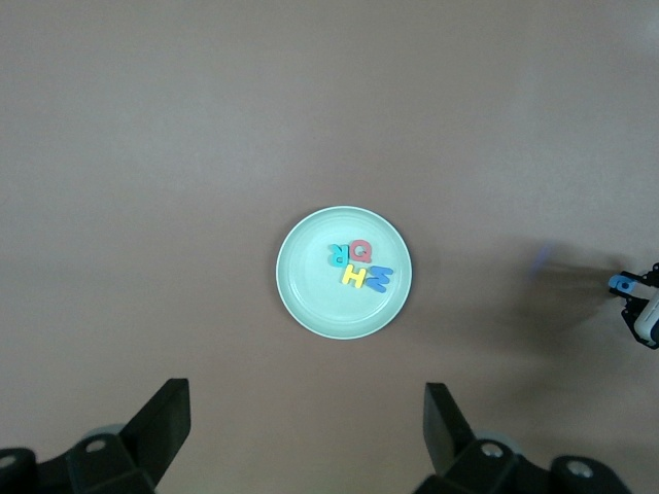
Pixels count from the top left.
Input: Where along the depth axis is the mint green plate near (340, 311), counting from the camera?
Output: Estimated at 616 mm.
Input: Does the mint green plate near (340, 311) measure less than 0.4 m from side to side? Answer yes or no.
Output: Yes.
